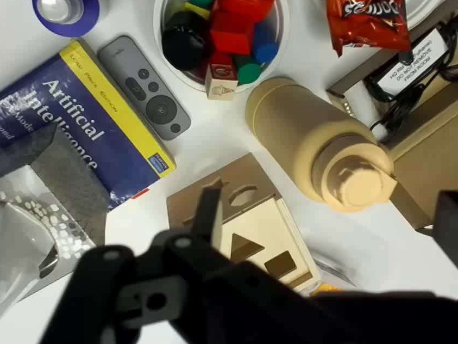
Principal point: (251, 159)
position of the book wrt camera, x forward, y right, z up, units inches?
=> (17.3, -8.1, 2.8)
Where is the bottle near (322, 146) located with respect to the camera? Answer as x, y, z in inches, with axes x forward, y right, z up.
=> (14.2, 2.5, 0.5)
